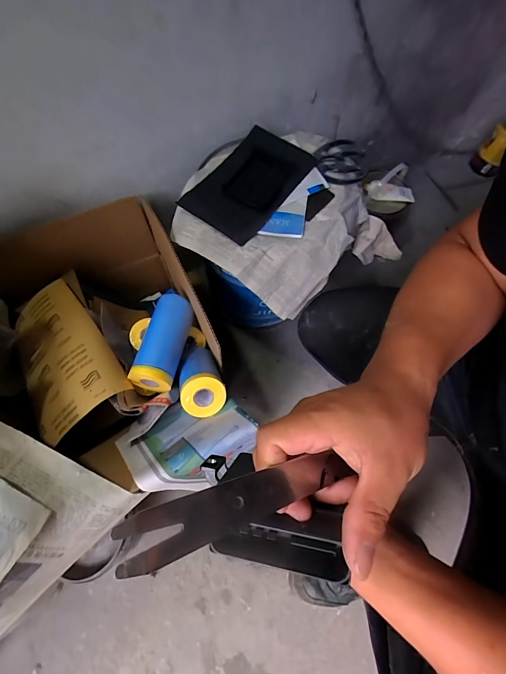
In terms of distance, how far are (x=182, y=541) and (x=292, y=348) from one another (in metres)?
0.703

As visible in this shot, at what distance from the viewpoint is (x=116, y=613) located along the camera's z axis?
1.937 feet

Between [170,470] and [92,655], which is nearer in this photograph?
[170,470]

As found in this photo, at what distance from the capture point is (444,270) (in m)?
0.289

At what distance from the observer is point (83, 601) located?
58.6 centimetres

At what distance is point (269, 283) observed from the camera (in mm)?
498

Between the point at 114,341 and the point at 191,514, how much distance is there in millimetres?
527

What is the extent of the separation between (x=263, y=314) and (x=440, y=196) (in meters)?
0.758

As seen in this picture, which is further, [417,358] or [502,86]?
[502,86]

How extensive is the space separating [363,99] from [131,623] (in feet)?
4.067

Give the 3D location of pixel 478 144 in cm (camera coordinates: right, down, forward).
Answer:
(81.5, -69.6, 113.2)

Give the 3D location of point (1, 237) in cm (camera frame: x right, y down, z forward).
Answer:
(-43.8, -17.3, 52.1)

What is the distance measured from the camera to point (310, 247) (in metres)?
0.503

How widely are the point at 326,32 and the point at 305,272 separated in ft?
1.178

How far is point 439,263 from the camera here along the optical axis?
0.301m

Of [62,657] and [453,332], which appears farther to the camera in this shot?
[62,657]

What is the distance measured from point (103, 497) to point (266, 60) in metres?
0.630

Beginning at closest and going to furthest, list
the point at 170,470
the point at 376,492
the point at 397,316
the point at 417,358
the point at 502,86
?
the point at 376,492
the point at 417,358
the point at 397,316
the point at 170,470
the point at 502,86

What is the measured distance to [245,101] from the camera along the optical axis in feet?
1.739

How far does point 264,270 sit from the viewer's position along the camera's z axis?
49.0 cm

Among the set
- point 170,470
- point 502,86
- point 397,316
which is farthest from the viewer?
point 502,86

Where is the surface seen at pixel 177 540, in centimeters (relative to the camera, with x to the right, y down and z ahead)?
(-3.1, 8.5, 12.6)

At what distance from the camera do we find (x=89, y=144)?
1.594ft
